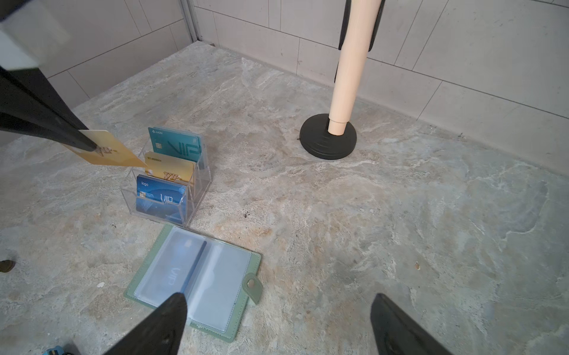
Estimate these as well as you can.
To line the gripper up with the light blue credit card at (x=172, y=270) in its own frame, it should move 5.4 inches to the left and 5.0 inches down.
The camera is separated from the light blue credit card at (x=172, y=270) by 10.8 inches.
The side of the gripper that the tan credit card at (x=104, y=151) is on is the left.
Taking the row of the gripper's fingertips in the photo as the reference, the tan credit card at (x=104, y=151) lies above it.
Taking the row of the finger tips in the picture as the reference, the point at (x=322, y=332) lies below it.
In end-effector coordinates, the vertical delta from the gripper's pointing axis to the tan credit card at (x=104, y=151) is 1.1 inches up.
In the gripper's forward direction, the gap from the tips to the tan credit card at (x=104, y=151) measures 5.9 inches.
